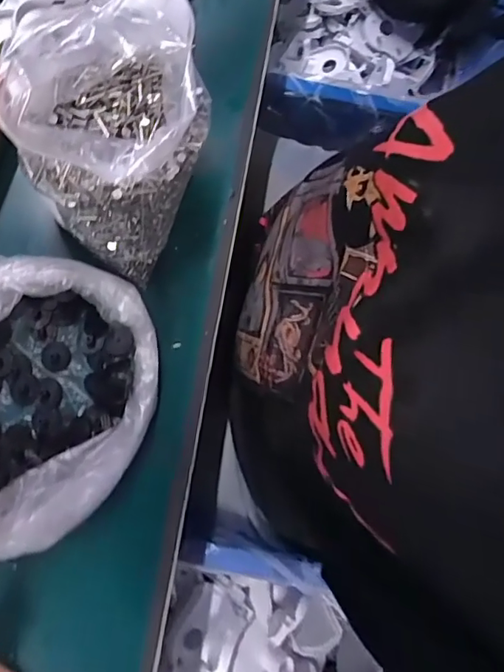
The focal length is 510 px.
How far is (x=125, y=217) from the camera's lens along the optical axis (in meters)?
0.293

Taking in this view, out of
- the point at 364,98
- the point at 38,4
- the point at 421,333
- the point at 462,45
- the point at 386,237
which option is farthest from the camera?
the point at 462,45

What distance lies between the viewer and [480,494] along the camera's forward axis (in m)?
0.226

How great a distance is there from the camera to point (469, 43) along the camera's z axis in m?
0.653

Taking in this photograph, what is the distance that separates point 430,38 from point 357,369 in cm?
65.2

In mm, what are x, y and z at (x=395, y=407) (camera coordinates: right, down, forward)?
(55, 24, 244)

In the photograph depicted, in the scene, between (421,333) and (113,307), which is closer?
(421,333)

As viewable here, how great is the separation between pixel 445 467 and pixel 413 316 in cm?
5.7

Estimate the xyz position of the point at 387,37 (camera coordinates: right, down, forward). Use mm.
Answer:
(201, -438, 712)

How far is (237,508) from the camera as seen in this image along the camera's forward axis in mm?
580

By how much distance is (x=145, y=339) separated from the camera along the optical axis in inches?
13.81

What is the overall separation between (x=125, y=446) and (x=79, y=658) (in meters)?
0.132

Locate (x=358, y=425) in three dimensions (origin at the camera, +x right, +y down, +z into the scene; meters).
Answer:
(0.042, 0.033, 0.252)

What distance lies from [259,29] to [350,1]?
41.6 centimetres

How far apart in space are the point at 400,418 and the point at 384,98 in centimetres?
45.9

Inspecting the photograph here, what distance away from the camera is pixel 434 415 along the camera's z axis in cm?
23.8

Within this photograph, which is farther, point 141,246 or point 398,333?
point 141,246

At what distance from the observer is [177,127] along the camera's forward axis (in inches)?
9.64

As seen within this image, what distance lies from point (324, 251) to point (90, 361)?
0.175 m

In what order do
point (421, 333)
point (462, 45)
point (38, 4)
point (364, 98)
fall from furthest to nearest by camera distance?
1. point (462, 45)
2. point (364, 98)
3. point (38, 4)
4. point (421, 333)

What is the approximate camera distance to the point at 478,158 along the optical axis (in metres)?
0.236

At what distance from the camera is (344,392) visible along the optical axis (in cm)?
25.7

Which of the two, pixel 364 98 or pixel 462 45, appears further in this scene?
pixel 462 45
